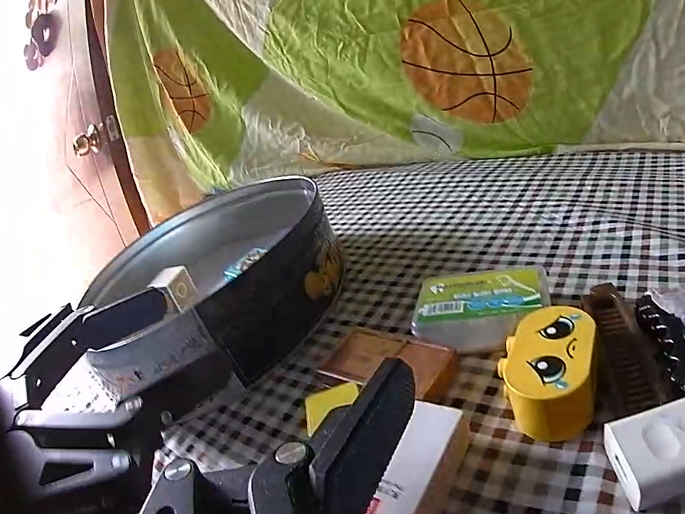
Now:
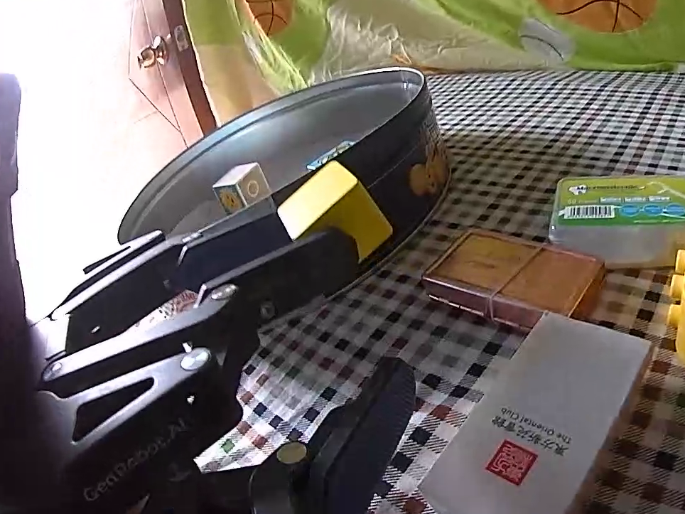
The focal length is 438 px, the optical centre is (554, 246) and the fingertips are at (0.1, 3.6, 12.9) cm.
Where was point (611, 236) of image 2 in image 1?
[462, 327]
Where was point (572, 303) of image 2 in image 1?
[425, 386]
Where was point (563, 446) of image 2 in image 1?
[398, 493]
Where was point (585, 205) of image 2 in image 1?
[441, 303]
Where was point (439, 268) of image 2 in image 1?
[330, 361]
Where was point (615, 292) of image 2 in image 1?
[468, 373]
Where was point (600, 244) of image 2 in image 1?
[453, 335]
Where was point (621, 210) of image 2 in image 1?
[469, 304]
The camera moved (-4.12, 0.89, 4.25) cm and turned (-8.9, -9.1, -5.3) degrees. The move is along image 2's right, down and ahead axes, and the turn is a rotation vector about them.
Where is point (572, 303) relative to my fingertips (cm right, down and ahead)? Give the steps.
In image 1: (425, 386)
Lens distortion: too large to triangulate
Depth ~ 17.0 cm
Right of the camera = (x - centre x) * depth / focal length = (572 - 554) * 17.0 / 438 = 0.7 cm
Down from the camera = (y - centre y) * depth / focal length = (303 - 246) * 17.0 / 438 = 2.2 cm
From the fingertips = (right, down, depth) - fingertips = (0.7, 2.2, 17.0) - (0.1, 3.6, 12.9) = (0.6, -1.4, 4.1) cm
If I closed now, would that point be between the fingertips? no
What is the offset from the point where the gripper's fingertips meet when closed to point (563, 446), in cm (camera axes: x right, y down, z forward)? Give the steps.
In image 1: (398, 493)
Lens distortion: too large to triangulate
Depth ~ 11.2 cm
Right of the camera ~ 0.3 cm
Down from the camera ~ 5.5 cm
From the fingertips = (right, down, depth) - fingertips = (0.3, 5.5, 11.2) - (0.1, 3.6, 12.9) = (0.2, 1.9, -1.7) cm
If I closed now, would that point be between the fingertips? maybe
